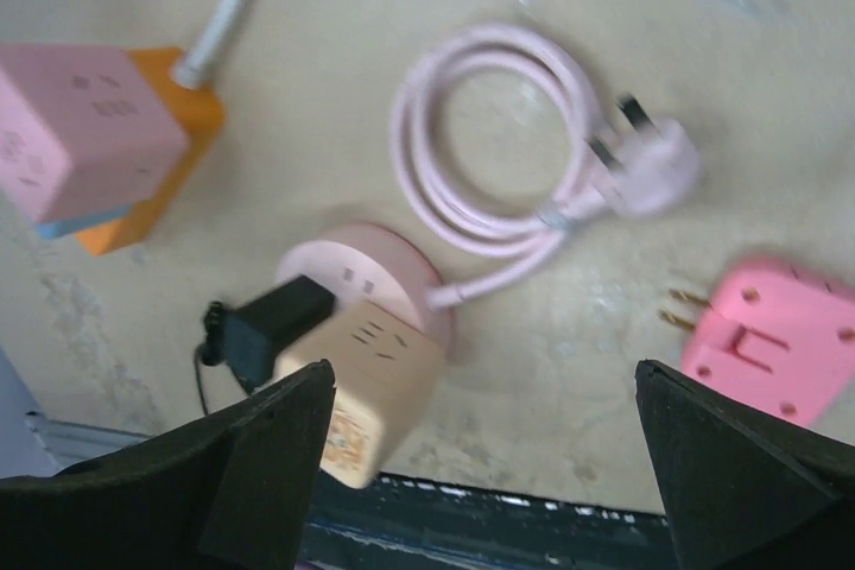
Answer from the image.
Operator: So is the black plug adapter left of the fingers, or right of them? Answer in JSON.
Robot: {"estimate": "left"}
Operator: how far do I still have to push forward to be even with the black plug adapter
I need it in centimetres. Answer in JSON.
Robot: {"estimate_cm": 6.7}
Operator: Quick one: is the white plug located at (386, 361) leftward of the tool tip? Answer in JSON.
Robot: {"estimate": true}
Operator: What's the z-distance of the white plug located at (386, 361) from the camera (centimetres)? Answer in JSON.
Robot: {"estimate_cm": 23.2}
